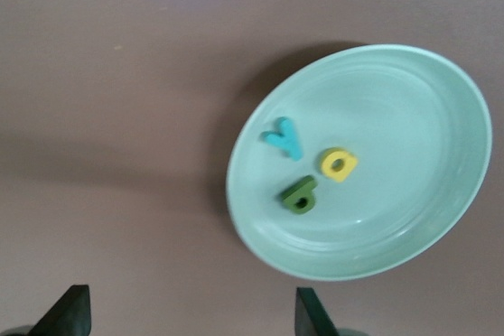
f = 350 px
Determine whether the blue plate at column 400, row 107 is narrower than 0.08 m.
no
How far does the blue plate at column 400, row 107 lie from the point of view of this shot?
Close to 10.2 in.
